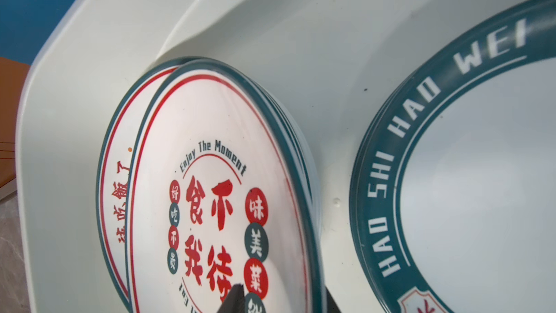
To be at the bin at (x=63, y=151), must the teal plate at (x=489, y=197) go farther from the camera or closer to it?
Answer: Farther
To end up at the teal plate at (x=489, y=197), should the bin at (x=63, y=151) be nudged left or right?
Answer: Right
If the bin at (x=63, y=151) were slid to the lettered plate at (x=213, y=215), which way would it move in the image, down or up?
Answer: Down
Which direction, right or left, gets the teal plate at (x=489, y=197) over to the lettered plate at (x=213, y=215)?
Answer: Left
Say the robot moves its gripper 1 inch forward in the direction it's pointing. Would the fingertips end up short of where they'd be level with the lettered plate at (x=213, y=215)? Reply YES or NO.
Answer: YES
